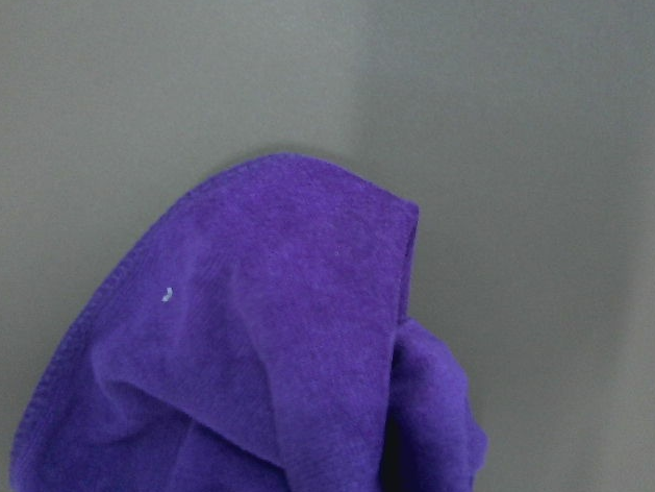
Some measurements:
How far does pixel <262, 68> lie from the point of view of this shot, in inches? Format: JSON Answer: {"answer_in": 6.6}
I need to know which of pixel <91, 268> and pixel <177, 236> is farther from the camera. Format: JSON Answer: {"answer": "pixel <91, 268>"}
Pixel <336, 277> vs pixel <585, 234>: is the first one nearer the camera? Format: JSON Answer: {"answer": true}
dist pixel <177, 236> to pixel <585, 234>, in inches? Format: JSON Answer: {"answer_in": 5.6}
Please report the distance between the lens and pixel <564, 100>. Report lengths in inches. Format: JSON Answer: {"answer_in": 6.7}
Kindly provide the distance between pixel <564, 100> and pixel <336, 277>. Report lengths in inches. Format: JSON Answer: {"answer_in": 4.2}
